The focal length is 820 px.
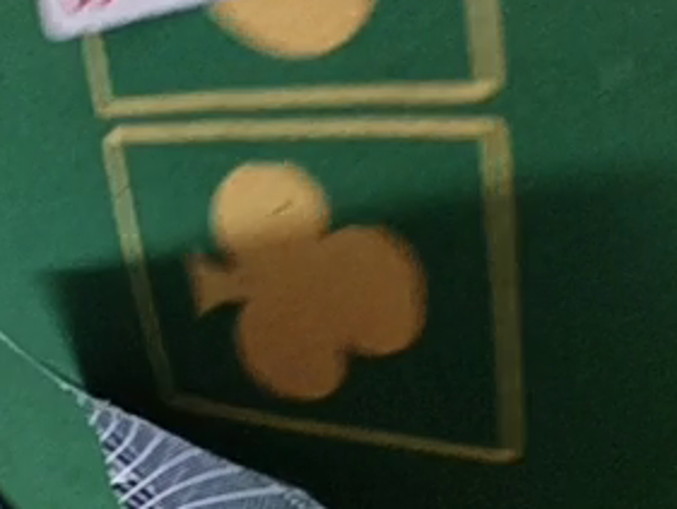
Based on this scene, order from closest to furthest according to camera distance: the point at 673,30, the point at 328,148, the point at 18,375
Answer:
the point at 673,30 → the point at 328,148 → the point at 18,375

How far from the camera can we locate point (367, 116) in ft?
0.294

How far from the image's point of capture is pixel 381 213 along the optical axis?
0.307 ft

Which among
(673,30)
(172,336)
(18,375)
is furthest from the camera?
(18,375)

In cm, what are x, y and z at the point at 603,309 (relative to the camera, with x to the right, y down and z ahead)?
(2.8, 0.6, 8.5)

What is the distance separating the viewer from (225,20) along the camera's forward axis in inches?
3.68

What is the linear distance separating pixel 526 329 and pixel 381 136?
0.088ft

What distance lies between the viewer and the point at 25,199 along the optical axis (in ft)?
0.406

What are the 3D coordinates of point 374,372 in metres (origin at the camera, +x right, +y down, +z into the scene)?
(0.005, 0.015, 0.103)

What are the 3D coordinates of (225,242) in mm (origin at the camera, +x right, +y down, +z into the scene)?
(-15, -2, 107)

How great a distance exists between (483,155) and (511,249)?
0.42 inches

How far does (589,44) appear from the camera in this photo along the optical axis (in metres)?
0.075

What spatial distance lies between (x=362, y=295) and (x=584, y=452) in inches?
1.29

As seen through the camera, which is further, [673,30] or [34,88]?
[34,88]

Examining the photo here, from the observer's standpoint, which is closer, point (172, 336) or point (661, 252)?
point (661, 252)

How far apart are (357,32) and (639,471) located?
0.060 m

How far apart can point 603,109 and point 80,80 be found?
2.75 inches

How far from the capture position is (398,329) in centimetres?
9.9

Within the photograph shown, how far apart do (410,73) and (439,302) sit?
27 millimetres

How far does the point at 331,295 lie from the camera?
0.334 feet

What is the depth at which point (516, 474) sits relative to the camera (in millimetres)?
99

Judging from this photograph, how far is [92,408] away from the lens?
0.432 feet

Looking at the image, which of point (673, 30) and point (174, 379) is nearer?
point (673, 30)
